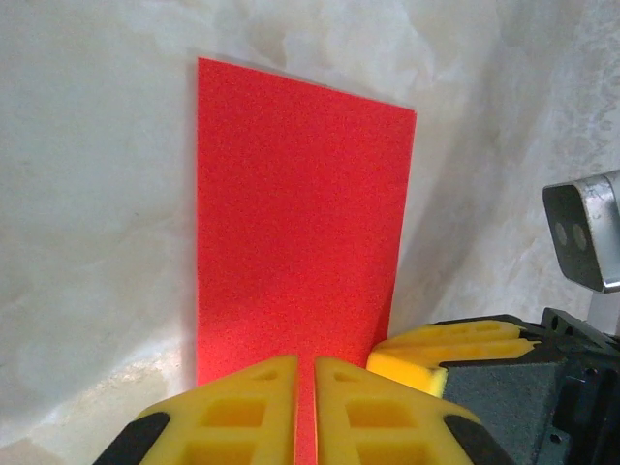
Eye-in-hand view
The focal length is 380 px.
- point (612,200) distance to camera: 5 in
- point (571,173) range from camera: 13 in
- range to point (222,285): 4 in
